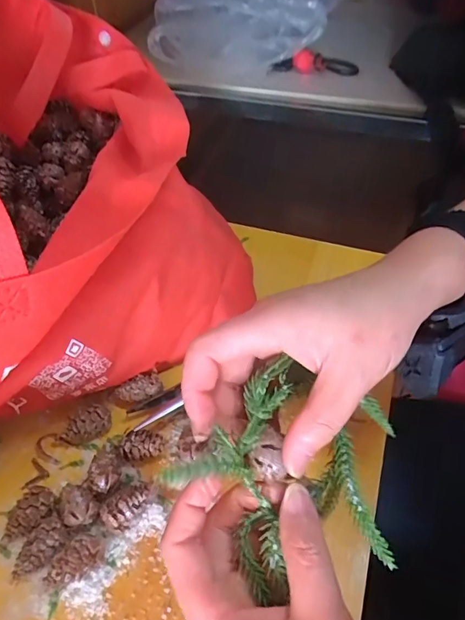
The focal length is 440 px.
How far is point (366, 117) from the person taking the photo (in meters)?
0.58

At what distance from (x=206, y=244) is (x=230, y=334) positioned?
179mm

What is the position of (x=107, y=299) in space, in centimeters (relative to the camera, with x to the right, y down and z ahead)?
(-8.2, -0.7, 28.5)

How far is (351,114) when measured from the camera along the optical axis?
58.1cm

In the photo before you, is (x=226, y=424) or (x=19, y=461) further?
(x=19, y=461)

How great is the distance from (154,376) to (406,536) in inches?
12.42

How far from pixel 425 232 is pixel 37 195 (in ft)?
1.11

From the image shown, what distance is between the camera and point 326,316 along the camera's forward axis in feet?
0.64

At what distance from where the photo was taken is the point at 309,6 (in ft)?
1.96

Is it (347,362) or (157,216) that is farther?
(157,216)

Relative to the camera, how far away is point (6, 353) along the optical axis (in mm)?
210

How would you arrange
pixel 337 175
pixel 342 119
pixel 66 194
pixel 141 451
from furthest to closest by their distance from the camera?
pixel 337 175, pixel 342 119, pixel 66 194, pixel 141 451

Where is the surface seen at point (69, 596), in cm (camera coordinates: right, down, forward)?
(-9.9, 17.3, 26.0)

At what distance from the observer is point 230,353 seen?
0.653 ft

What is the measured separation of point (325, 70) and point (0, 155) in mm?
481

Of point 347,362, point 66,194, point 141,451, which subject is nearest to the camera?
point 347,362

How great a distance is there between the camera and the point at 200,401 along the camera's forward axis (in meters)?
0.20

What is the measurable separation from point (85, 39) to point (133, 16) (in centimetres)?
74.9

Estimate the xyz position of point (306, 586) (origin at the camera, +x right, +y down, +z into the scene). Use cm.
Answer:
(2.9, 10.8, 17.0)

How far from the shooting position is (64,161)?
41.1 centimetres

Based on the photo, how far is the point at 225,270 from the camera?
0.37 m

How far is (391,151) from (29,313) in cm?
55.3

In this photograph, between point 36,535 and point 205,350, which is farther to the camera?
point 36,535
